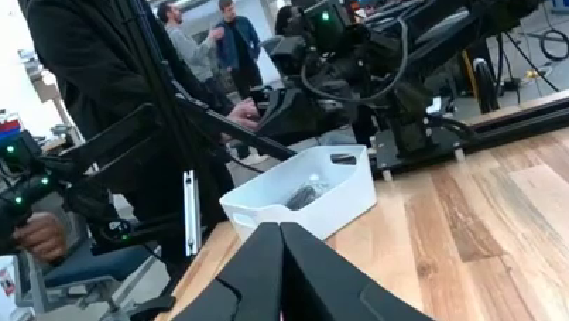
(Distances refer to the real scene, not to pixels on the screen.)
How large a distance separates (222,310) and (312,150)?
2.224 feet

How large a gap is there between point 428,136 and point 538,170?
17.9 cm

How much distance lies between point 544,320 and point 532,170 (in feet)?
0.94

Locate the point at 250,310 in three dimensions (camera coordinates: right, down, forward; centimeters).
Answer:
(-0.5, 2.1, 6.4)

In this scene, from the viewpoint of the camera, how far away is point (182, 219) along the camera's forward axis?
2.770 ft

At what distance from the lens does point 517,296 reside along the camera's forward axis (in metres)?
0.40

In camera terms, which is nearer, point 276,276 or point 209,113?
point 276,276

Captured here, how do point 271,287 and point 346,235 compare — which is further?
point 346,235

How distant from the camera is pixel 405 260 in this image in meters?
0.51

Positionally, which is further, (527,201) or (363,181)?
(363,181)

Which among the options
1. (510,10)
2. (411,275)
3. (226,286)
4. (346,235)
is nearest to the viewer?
(226,286)

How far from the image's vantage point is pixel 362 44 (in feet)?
2.25

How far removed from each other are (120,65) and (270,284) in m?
0.95

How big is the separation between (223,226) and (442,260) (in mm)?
424

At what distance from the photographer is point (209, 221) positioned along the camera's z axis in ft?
2.71

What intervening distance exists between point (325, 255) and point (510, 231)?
47.0cm

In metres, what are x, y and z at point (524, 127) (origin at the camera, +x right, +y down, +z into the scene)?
(0.351, -0.048, 0.713)

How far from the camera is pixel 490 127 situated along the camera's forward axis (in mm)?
756

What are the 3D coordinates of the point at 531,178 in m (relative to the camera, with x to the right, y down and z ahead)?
(0.298, 0.022, 0.588)

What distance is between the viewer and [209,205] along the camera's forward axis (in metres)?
0.82

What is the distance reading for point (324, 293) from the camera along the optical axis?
7.2cm

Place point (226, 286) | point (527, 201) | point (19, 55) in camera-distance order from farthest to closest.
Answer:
point (19, 55) > point (527, 201) > point (226, 286)

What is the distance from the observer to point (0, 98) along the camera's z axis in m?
3.86
